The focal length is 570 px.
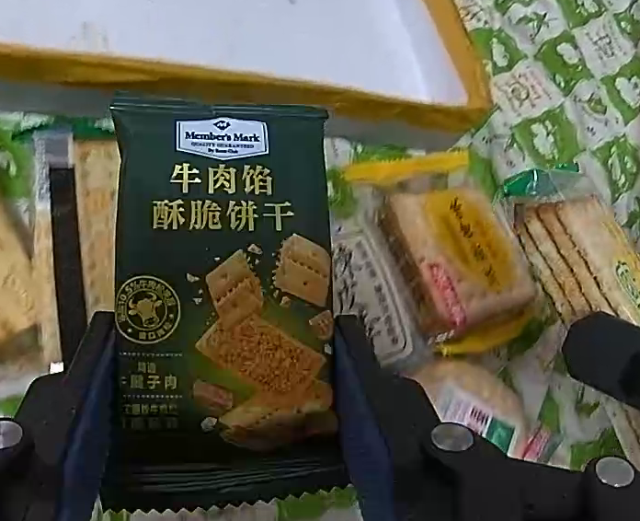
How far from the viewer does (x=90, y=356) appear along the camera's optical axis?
9.7cm

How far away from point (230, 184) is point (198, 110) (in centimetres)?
1.9

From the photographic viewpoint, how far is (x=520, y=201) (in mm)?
150

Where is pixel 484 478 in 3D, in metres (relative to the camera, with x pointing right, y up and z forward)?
(0.025, -0.033, 0.078)

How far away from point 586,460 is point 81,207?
26.3 cm

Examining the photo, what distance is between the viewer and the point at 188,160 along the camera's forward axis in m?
0.119

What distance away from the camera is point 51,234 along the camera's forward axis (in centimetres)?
17.3

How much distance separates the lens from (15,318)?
0.561 feet

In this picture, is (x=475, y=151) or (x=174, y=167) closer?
(x=174, y=167)

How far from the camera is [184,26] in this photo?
0.260m

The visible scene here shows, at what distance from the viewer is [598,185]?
31.8cm

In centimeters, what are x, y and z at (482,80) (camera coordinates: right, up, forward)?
(8.8, 9.1, 27.9)

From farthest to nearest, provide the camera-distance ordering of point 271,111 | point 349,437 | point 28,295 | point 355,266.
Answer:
point 355,266
point 28,295
point 271,111
point 349,437

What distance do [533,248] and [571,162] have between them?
213mm

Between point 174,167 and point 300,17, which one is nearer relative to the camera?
point 174,167

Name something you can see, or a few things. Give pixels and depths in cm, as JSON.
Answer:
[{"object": "dark green packet", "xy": [223, 282], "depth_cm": 11.3}]

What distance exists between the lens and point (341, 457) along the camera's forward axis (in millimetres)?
111

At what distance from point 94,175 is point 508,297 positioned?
0.620ft
